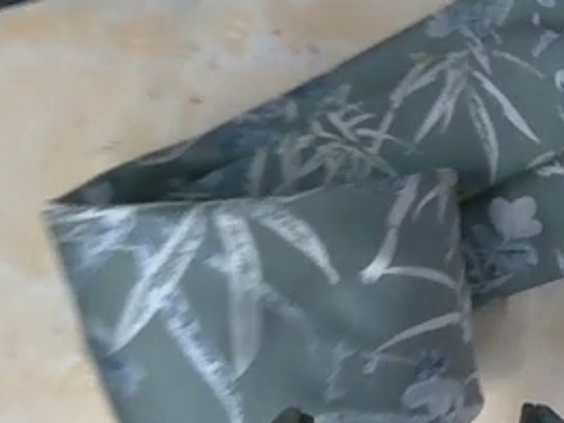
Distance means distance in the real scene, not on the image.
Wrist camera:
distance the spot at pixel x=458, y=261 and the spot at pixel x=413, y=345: ~2.2 centimeters
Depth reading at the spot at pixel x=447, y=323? ~19.3 centimeters
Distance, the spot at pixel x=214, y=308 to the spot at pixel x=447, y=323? ~4.9 centimeters
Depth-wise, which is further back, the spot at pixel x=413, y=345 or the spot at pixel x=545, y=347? the spot at pixel x=545, y=347
